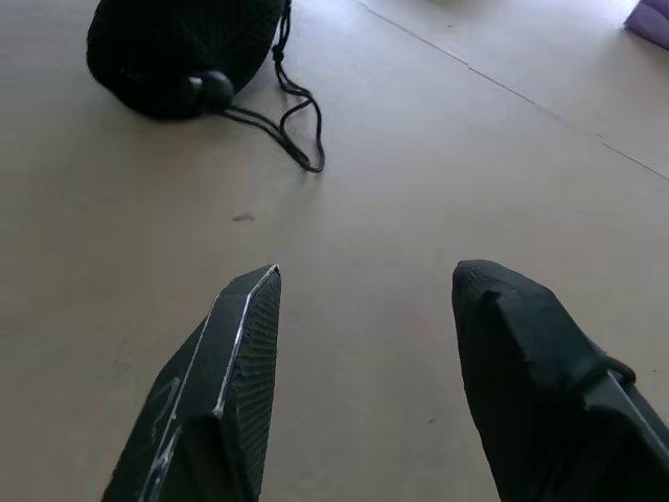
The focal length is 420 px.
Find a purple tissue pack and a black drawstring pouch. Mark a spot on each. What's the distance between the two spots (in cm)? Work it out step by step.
Purple tissue pack: pixel (649, 20), depth ≈ 36.0 cm
Black drawstring pouch: pixel (178, 47), depth ≈ 17.8 cm
Offset in the image plane ≈ 36.3 cm
Depth offset = 36.0 − 17.8 = 18.2 cm
Straight-line distance = √(offset in the image plane² + depth offset²) = √(36.3² + 18.2²) = 40.6 cm
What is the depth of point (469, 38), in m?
0.321
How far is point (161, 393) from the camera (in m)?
0.061
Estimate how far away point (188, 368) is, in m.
0.063
